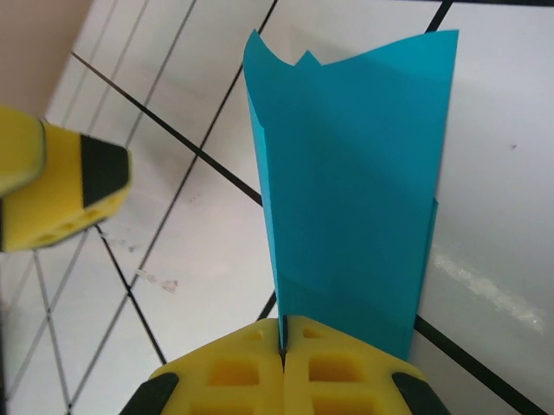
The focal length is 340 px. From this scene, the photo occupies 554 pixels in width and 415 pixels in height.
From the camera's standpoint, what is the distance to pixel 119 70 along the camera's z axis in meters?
0.329

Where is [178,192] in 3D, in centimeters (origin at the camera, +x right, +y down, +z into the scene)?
(-5.9, -1.1, 20.7)

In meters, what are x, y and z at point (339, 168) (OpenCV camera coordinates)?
(0.023, -0.016, 0.127)

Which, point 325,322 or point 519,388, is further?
point 325,322

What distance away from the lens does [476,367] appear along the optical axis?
0.297 feet

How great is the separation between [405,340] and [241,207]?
9.4 centimetres

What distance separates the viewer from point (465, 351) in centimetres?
9.3

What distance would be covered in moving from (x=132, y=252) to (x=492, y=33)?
0.221 m

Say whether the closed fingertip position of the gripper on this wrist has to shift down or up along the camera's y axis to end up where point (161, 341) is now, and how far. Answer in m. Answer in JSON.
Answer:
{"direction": "down", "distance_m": 0.036}

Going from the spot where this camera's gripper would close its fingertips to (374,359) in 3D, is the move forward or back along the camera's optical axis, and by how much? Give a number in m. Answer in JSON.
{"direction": "back", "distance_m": 0.026}

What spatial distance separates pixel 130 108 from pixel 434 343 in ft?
0.928

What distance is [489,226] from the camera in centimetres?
9.6

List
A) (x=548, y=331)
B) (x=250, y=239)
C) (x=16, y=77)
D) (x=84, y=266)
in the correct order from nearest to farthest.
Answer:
(x=548, y=331)
(x=250, y=239)
(x=84, y=266)
(x=16, y=77)

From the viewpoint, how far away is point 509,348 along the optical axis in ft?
0.285

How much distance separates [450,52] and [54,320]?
34.0cm

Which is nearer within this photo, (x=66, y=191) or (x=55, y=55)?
(x=66, y=191)

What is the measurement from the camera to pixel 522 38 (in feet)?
0.332

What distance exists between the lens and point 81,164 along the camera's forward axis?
0.418 feet

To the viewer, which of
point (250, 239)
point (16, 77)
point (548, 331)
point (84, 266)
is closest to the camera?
point (548, 331)

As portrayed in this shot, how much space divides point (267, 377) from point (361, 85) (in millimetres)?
111

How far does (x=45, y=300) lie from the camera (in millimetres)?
315

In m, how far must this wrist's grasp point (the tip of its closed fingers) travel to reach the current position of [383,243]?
0.045

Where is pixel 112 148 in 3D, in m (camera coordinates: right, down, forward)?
(-0.062, -0.024, 0.128)

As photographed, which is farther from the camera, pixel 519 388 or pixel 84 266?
pixel 84 266

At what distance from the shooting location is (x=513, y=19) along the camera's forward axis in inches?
4.10

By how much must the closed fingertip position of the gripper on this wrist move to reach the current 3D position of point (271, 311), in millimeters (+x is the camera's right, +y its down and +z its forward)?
(-4, 7, 47)

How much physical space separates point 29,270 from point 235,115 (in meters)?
0.327
